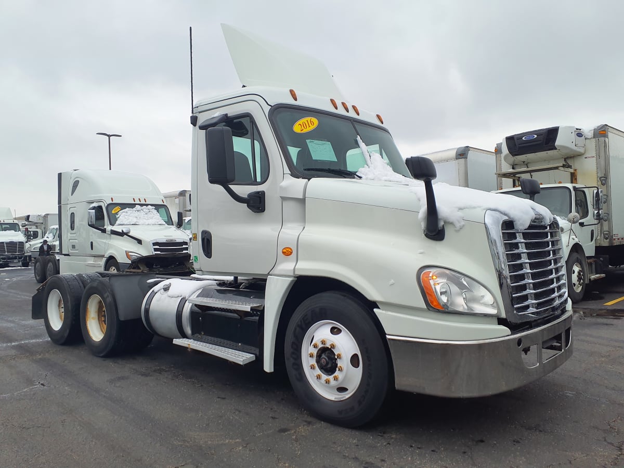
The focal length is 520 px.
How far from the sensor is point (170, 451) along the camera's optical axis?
142 inches

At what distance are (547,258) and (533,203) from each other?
0.47 m

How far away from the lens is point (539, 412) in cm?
419

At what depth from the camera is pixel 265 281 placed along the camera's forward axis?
15.5ft

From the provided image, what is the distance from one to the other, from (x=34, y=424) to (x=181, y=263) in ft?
21.8

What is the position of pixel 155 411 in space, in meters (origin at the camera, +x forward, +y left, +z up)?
(4.41, 1.33, -1.51)

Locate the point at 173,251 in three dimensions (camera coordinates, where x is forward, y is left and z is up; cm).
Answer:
(1258, 336, -43)

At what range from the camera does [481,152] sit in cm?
1298

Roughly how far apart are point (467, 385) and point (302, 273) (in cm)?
144

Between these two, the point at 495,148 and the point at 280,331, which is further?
the point at 495,148

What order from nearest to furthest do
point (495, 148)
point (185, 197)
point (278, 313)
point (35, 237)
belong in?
point (278, 313) → point (185, 197) → point (495, 148) → point (35, 237)

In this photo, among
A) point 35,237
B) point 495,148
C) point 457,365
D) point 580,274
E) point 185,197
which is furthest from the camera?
point 35,237

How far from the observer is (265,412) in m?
4.34

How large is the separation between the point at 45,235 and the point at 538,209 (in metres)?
26.5

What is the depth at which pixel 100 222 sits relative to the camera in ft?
42.0

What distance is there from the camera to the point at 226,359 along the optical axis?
4484 mm

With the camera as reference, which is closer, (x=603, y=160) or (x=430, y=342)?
(x=430, y=342)

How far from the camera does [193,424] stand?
4.09 m

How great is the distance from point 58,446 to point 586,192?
33.4 feet

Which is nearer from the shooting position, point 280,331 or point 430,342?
point 430,342

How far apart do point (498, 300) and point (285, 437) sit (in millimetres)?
1802

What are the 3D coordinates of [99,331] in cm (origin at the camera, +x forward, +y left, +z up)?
(660, 270, -124)

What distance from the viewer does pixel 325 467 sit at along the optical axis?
3.31m
